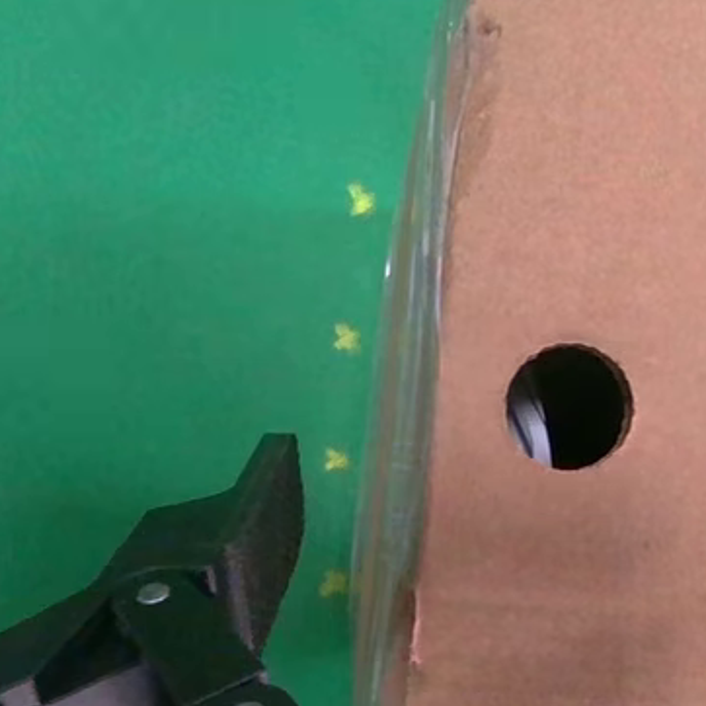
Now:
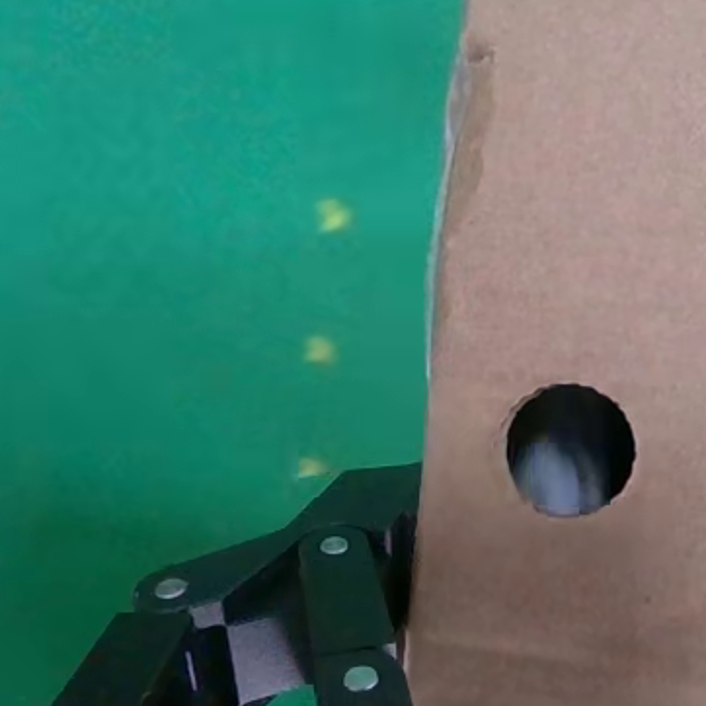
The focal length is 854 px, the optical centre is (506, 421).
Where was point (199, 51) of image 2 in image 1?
[221, 32]
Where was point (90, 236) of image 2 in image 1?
[109, 221]
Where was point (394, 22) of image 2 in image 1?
[420, 2]
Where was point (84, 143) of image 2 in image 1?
[103, 125]
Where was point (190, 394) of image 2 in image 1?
[208, 383]
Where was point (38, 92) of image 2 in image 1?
[56, 73]
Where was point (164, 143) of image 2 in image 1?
[184, 126]
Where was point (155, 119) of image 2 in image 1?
[175, 102]
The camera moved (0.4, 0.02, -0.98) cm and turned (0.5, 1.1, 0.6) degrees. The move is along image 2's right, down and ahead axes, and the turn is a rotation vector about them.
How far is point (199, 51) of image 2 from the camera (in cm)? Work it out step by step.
Same point in image 1: (221, 32)
Lens distortion: small
Without the rotation = (221, 32) rotated by (-0.5, -1.1, -0.6) degrees = (200, 42)
Disparity in y = 42 - 51 = -9 px, too small to triangulate
Estimated depth ≈ 37.2 cm
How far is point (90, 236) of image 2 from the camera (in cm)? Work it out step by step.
Same point in image 1: (109, 221)
Lens distortion: small
Without the rotation = (109, 221) rotated by (-0.5, -1.1, -0.6) degrees = (88, 231)
Disparity in y = 231 - 236 = -5 px, too small to triangulate
Estimated depth ≈ 36.5 cm
